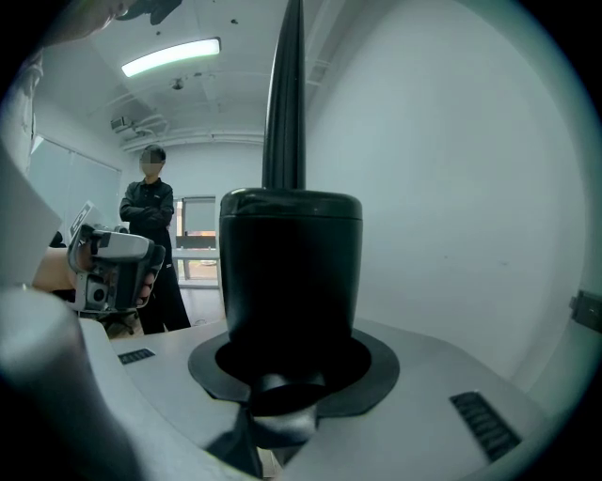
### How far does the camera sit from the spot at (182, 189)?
2.20 m

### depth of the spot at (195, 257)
1.83 m

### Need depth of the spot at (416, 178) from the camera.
0.51 m

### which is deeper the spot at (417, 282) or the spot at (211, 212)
The spot at (211, 212)

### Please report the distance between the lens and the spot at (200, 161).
2.21 m

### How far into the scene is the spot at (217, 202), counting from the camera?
2.36 m

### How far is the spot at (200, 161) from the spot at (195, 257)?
1.88 m

